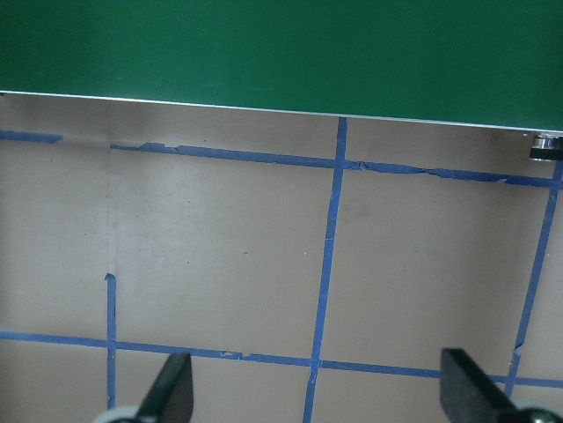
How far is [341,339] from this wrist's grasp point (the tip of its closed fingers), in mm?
341

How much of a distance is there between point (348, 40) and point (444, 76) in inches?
3.52

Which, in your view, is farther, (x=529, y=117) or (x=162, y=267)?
(x=162, y=267)

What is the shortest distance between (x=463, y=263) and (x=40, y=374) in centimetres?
52.5

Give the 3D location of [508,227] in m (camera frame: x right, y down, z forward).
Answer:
(0.247, 0.021, 0.454)

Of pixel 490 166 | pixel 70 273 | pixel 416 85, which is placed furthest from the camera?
pixel 70 273

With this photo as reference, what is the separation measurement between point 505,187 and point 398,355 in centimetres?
22.9

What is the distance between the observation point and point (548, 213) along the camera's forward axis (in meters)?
0.45

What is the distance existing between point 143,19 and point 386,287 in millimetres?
368

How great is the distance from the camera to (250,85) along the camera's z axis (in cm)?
35.8

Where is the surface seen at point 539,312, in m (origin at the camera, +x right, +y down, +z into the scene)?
(0.295, 0.121, 0.472)

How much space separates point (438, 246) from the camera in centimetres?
45.9

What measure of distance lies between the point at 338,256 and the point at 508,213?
0.635 feet

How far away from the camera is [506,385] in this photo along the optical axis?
49.0 centimetres

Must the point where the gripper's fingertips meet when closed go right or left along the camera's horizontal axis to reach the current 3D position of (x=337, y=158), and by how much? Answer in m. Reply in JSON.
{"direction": "right", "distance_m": 0.044}

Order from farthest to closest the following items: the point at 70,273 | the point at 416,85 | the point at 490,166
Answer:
the point at 70,273 → the point at 490,166 → the point at 416,85

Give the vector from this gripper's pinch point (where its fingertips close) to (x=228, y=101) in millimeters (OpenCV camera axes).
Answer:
(-63, -155, 201)

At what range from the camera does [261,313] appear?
18.81 inches

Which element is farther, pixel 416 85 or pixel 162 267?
pixel 162 267

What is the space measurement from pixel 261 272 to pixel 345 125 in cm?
18.9

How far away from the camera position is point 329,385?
49.4 centimetres

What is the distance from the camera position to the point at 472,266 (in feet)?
1.52

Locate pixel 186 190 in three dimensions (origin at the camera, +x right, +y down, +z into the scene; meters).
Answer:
(-0.112, -0.020, 0.452)

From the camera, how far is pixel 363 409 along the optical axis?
499 millimetres

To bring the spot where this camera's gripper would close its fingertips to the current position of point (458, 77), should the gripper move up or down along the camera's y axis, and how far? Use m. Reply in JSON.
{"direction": "up", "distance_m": 0.174}

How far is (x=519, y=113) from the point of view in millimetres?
358

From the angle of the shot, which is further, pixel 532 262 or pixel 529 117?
pixel 532 262
